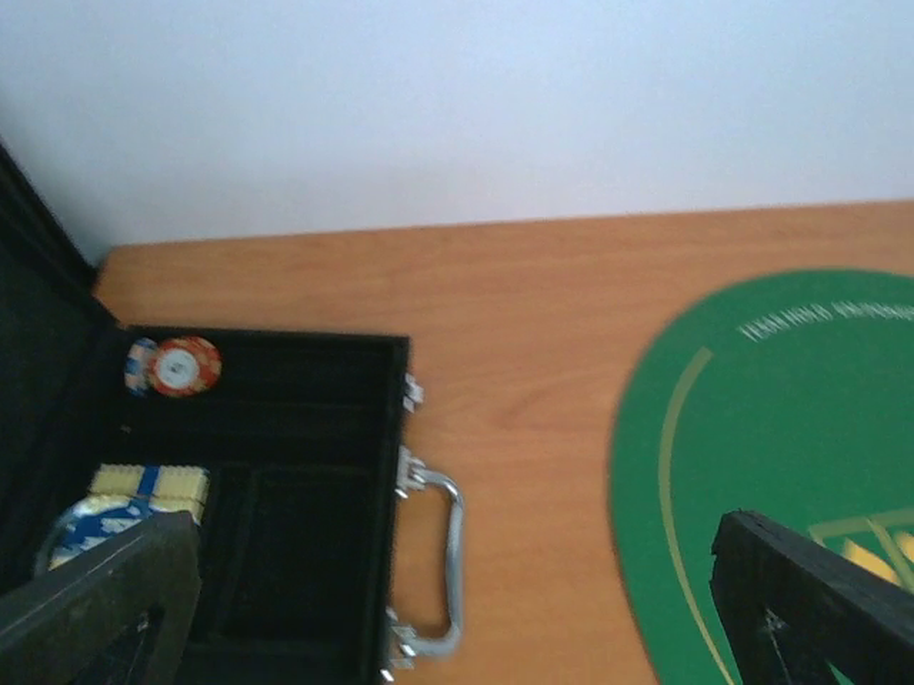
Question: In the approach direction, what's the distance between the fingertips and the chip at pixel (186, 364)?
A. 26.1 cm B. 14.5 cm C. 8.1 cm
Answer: A

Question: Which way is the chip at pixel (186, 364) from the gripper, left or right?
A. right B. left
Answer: B

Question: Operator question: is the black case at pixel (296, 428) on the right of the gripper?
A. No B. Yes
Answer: A

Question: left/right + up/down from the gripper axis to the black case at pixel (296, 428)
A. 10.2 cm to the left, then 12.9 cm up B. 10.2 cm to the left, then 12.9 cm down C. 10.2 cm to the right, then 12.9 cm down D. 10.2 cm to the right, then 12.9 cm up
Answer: B

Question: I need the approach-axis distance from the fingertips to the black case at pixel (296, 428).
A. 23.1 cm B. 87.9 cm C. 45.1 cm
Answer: A

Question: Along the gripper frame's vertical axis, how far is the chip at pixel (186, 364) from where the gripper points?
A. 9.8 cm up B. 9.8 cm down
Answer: B

